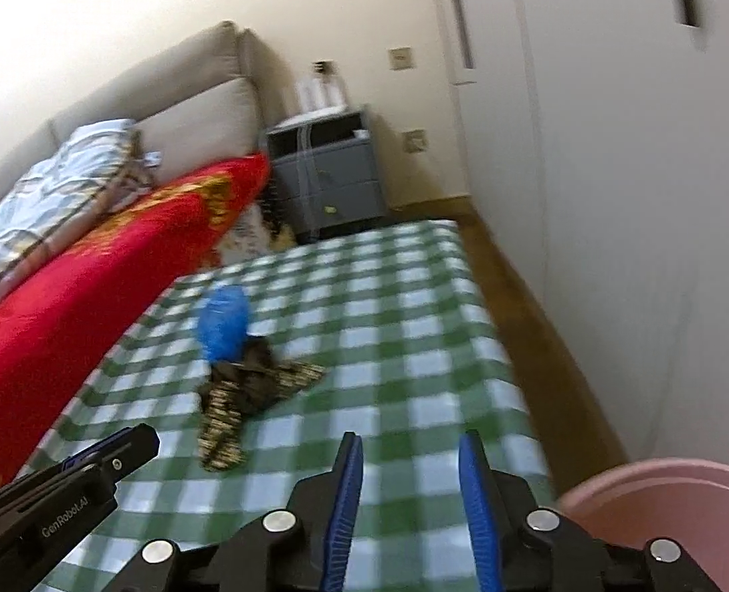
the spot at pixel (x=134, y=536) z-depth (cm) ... 23
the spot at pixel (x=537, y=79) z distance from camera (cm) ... 57
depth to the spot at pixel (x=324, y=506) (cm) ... 8
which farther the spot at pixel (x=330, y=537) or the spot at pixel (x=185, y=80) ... spot at pixel (x=185, y=80)
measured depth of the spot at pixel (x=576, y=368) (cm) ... 65
